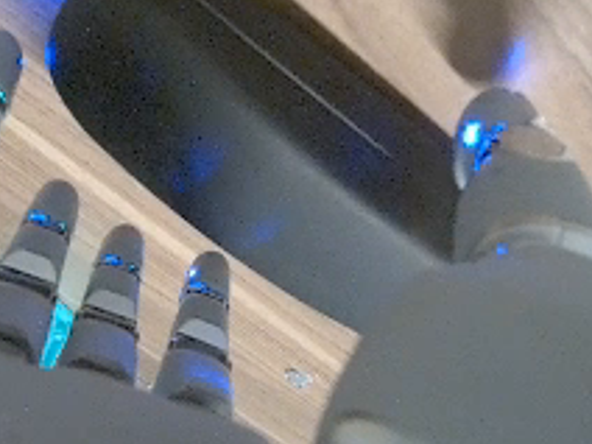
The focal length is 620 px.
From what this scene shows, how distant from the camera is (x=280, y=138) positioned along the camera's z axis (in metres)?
0.142

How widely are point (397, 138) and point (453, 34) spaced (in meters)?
0.025

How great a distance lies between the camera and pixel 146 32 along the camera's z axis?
13.5 centimetres

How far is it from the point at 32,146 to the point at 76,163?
0.072ft

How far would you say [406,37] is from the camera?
0.492 feet

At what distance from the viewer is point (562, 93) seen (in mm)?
149

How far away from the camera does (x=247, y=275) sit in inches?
11.16

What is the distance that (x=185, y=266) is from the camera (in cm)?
29.8

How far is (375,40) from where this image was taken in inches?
6.04

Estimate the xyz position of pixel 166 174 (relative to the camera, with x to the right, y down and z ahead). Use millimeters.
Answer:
(-35, -12, 161)

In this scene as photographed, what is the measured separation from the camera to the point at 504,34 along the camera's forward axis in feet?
0.466

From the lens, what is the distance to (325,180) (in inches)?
5.75

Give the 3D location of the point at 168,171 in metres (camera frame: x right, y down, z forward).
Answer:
(-0.034, -0.012, 0.159)

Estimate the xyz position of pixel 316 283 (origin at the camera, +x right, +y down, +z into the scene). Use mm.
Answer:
(4, 15, 170)
